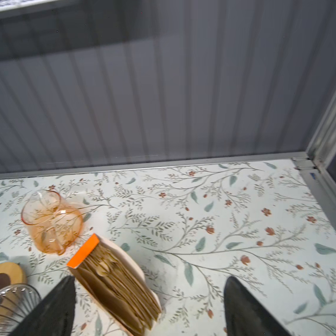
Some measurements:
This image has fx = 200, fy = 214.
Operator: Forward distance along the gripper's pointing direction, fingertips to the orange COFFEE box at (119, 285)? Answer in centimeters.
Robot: Something like 11.4 cm.
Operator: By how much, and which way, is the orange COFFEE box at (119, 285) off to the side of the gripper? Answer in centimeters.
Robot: From here, 4.0 cm to the left.
